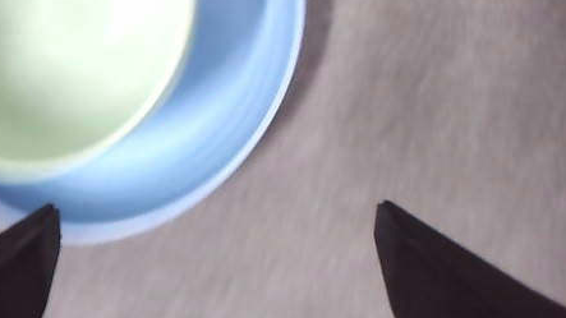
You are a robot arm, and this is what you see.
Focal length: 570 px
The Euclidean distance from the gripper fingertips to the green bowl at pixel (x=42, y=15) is 21.4 cm.
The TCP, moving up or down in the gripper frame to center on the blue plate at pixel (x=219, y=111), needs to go 3.8 cm down.
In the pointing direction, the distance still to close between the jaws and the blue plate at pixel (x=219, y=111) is 14.3 cm.
